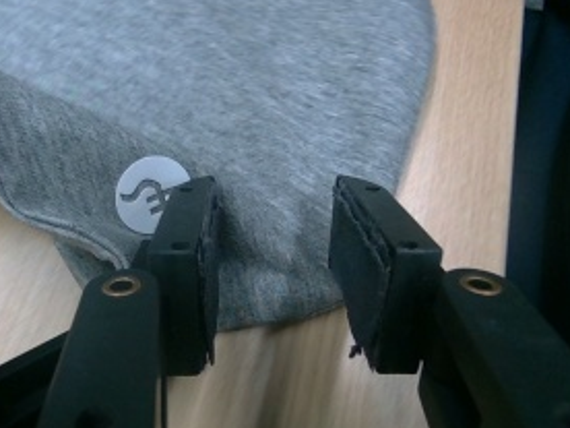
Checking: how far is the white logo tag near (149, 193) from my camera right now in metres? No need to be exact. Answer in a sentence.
The white logo tag near (149, 193) appears at a camera distance of 0.12 m.
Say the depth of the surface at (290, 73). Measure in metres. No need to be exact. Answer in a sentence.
From the lens, the surface at (290, 73) is about 0.16 m away.
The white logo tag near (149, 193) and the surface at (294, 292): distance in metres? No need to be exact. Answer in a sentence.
The distance separating the white logo tag near (149, 193) and the surface at (294, 292) is roughly 0.05 m.
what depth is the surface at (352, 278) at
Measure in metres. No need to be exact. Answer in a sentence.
The photo places the surface at (352, 278) at a depth of 0.10 m.
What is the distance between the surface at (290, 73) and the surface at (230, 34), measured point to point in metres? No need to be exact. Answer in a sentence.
Taking depth into account, the surface at (290, 73) and the surface at (230, 34) are 0.03 m apart.
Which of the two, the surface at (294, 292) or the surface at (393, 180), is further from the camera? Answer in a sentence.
Depth comparison of the surface at (294, 292) and the surface at (393, 180): the farther is the surface at (393, 180).
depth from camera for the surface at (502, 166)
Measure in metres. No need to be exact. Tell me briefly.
The scene depth at the surface at (502, 166) is 0.18 m.
